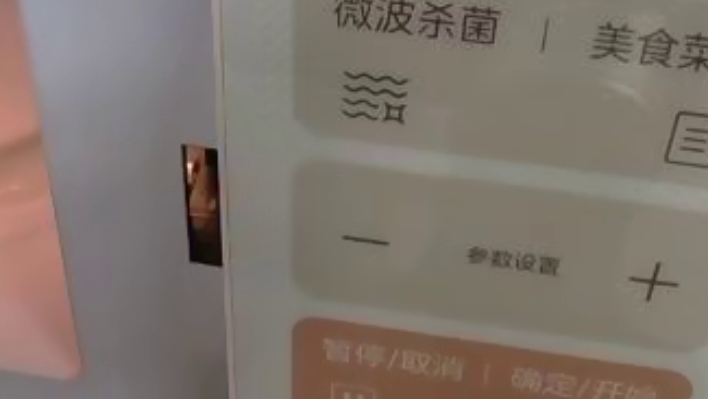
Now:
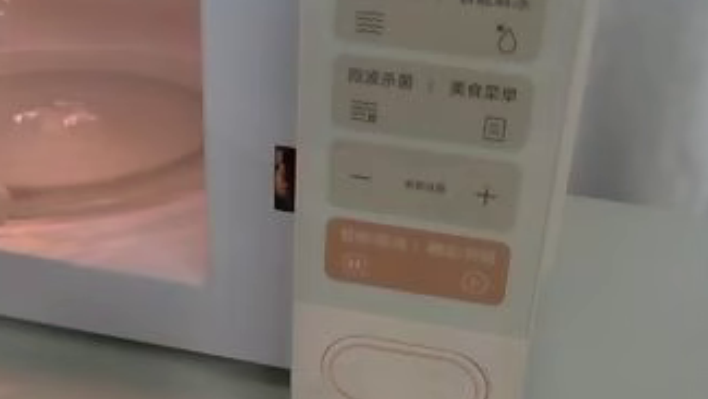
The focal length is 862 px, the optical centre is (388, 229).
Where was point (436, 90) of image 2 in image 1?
[558, 48]
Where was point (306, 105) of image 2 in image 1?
[233, 84]
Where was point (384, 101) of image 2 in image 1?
[425, 74]
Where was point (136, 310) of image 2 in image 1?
out of view
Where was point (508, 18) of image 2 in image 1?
out of view
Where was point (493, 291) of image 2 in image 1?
out of view
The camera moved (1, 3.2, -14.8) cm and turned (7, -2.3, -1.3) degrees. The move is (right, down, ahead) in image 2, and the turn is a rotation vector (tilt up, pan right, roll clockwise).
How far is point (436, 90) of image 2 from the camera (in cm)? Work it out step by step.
Same point in image 1: (558, 48)
Lens distortion: small
With the camera's turn undone = (558, 48) rotated by (-7, 2.3, 1.3) degrees = (594, 159)
Parallax in x = 594 - 436 = 158 px
Pixels from centre = 594 - 388 = 206 px
Depth = (focal length × move right - pixels from centre × move ahead) / parallax = (862 × 1 - 206 × (-14.8)) / 158 = (862 - (-3048.8)) / 158 = 3910.8 / 158 = 24.8 cm
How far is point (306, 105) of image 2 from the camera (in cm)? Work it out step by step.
Same point in image 1: (233, 84)
Lens distortion: small
With the camera's turn undone = (233, 84) rotated by (-7, 2.3, 1.3) degrees = (272, 188)
Parallax in y = 188 - 105 = 83 px
Pixels from centre = 188 - 229 = -41 px
Depth = (focal length × move down - pixels from centre × move ahead) / parallax = (862 × 3.2 - (-41) × (-14.8)) / 83 = (2758.4 - 606.8) / 83 = 2151.6 / 83 = 25.9 cm
